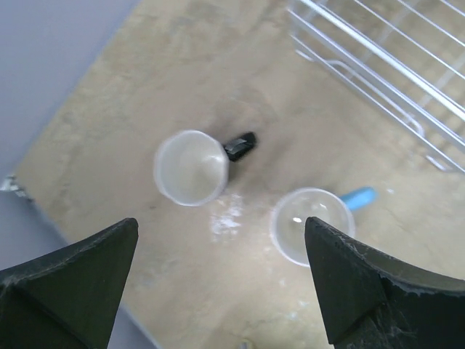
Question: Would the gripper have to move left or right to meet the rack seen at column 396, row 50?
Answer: right

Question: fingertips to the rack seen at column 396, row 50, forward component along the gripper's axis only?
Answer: ~287 mm

